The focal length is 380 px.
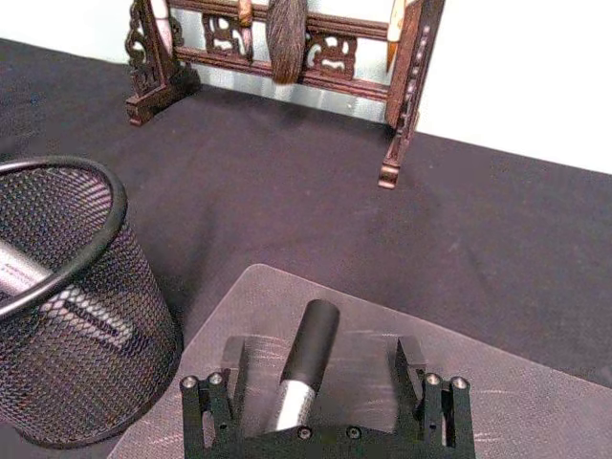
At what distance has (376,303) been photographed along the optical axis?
0.222 metres

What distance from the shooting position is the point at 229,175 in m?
0.311

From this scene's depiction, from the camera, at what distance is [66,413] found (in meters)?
0.146

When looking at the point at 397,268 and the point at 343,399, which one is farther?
the point at 397,268

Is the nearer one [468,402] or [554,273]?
[468,402]

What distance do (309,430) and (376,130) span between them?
0.312 metres

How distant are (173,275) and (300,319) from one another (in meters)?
0.086

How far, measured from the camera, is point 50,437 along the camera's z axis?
0.514 ft

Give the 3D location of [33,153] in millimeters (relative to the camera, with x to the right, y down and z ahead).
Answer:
(-240, -68, 332)

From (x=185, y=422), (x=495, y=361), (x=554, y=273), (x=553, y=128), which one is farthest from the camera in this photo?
(x=553, y=128)

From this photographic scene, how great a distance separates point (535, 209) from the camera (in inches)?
11.20

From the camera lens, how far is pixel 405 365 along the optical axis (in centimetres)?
14.9

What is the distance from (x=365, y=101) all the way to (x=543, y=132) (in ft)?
0.531

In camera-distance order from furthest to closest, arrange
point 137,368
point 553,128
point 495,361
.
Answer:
point 553,128 > point 495,361 > point 137,368

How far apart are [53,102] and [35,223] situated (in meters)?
0.303

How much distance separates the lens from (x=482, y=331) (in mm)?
209

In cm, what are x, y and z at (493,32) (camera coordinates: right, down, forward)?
(14.9, -15.5, 29.2)

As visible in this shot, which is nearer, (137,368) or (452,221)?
(137,368)

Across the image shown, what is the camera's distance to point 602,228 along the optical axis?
271mm

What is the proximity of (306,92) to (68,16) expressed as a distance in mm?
333

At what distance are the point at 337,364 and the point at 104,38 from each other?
490mm

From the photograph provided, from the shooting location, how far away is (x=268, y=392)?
18.3 cm

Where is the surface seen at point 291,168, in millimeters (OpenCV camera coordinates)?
(-11, -51, 319)
